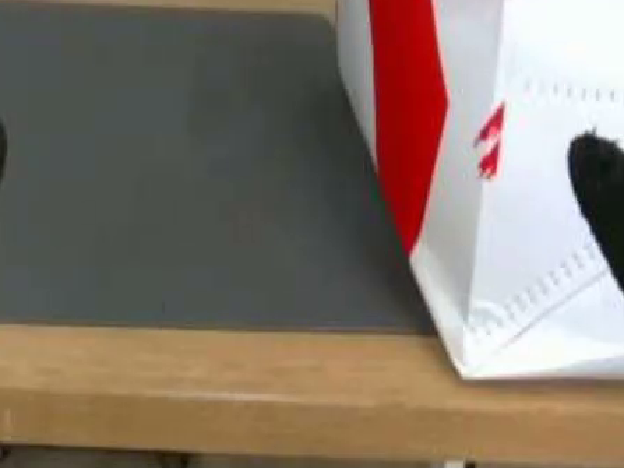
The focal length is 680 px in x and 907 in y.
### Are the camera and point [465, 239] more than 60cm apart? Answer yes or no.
No

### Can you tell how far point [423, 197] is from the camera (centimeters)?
28.7cm, roughly.

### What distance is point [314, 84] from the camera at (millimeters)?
515mm from the camera.

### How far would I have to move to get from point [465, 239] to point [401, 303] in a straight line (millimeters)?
My estimate is 62mm.

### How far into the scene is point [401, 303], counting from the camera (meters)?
Somewhere near 0.325m.

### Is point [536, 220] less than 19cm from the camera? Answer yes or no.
No

